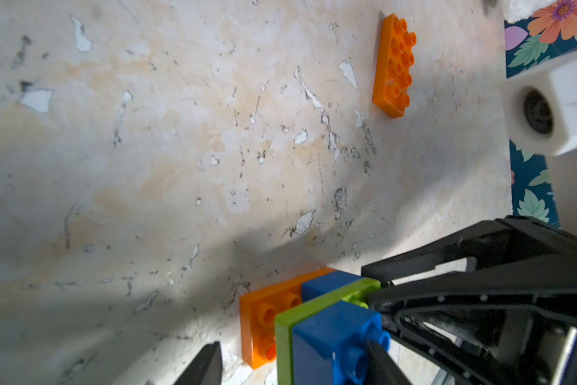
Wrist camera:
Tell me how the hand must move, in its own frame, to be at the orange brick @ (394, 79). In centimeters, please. 6.9 centimeters right, 8.0 centimeters up, 13.3 centimeters forward
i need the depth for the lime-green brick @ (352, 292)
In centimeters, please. approximately 11.4 centimeters
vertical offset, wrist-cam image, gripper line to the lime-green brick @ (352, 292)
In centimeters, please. 0.5 centimeters up
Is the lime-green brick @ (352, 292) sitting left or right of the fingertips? right
